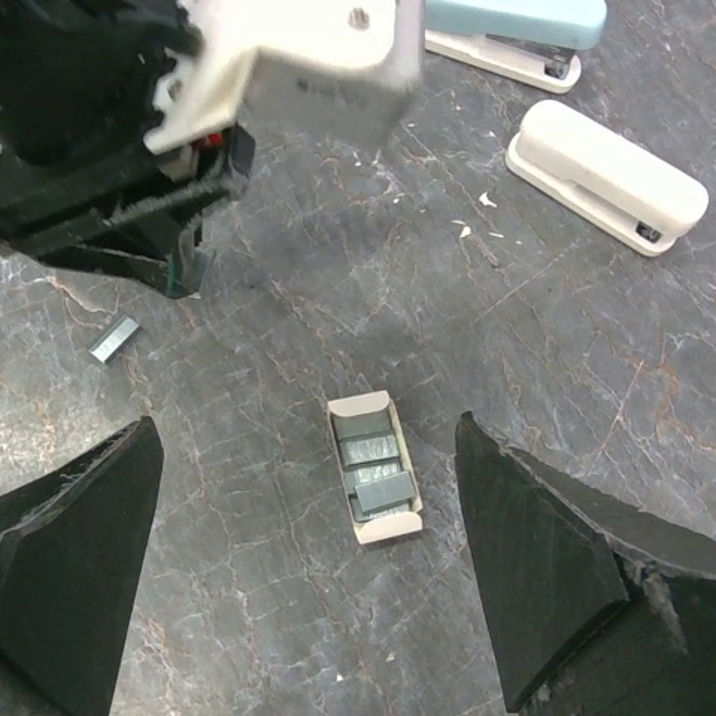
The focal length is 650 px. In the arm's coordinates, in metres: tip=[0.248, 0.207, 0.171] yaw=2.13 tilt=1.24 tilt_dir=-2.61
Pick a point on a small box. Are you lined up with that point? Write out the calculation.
Small box: at (375, 466)
Going straight down, the gripper lands at: (278, 515)
Offset right in the picture ≈ 0.045 m
Offset up in the picture ≈ 0.021 m
Picture right, in the arm's axes = (cos(yaw), sin(yaw)) = (cos(2.13), sin(2.13)) = (-0.531, 0.848)
Picture up, in the arm's axes = (-sin(yaw), cos(yaw)) = (-0.848, -0.531)
Move = offset right × picture right + offset up × picture up = 0.045 × (-0.531, 0.848) + 0.021 × (-0.848, -0.531) = (-0.042, 0.027) m
New position = tip + move = (0.248, 0.207) + (-0.042, 0.027) = (0.206, 0.234) m
Distance to move = √((-0.042)² + 0.027²) = 0.050 m
Lined up (within 0.02 m)? 0.050 ≥ 0.02, so no
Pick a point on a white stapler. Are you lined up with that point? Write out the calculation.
White stapler: at (616, 185)
Going straight down, the gripper lands at: (278, 515)
Offset right in the picture ≈ 0.173 m
Offset up in the picture ≈ 0.165 m
Picture right, in the arm's axes = (cos(yaw), sin(yaw)) = (cos(2.13), sin(2.13)) = (-0.531, 0.848)
Picture up, in the arm's axes = (-sin(yaw), cos(yaw)) = (-0.848, -0.531)
Move = offset right × picture right + offset up × picture up = 0.173 × (-0.531, 0.848) + 0.165 × (-0.848, -0.531) = (-0.232, 0.059) m
New position = tip + move = (0.248, 0.207) + (-0.232, 0.059) = (0.016, 0.266) m
Distance to move = √((-0.232)² + 0.059²) = 0.239 m
Lined up (within 0.02 m)? 0.239 ≥ 0.02, so no
